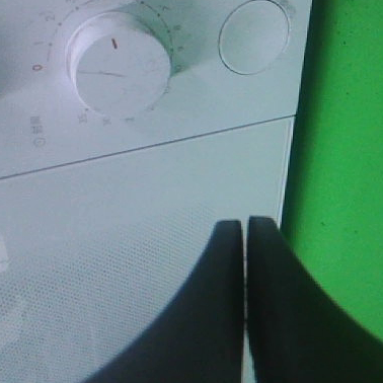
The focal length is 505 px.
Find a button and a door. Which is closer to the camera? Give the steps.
Button: pixel (253, 35), depth ~ 21.5 cm
Door: pixel (91, 244), depth ~ 24.3 cm
Depths: 21.5 < 24.3
Closer to the camera: button
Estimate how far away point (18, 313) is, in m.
0.25
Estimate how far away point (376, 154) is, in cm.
22.7
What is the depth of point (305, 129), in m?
0.28
